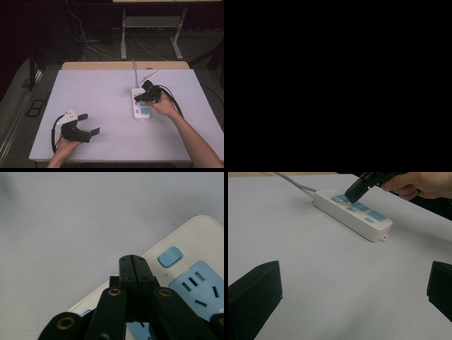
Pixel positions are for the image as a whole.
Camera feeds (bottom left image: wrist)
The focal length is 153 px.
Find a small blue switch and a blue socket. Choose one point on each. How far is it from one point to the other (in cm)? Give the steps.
Small blue switch: pixel (169, 256), depth: about 12.3 cm
Blue socket: pixel (203, 289), depth: about 11.0 cm
Gap in the image plane: about 3.1 cm
Depth gap = 12.3 - 11.0 = 1.3 cm
Distance = sqrt(gap in the image plane^2 + depth gap^2) = sqrt(3.1^2 + 1.3^2) = 3.4 cm
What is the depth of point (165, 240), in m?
0.13
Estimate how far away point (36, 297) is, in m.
0.17
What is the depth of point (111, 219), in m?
0.18
